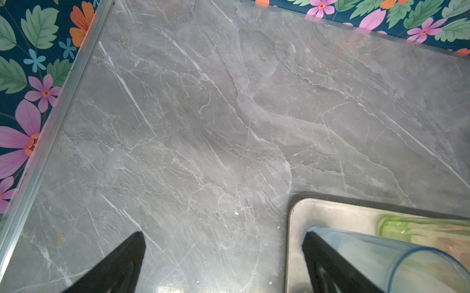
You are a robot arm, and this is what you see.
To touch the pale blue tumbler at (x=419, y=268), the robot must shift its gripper 153 millimetres right, 49 millimetres down and 12 millimetres forward.
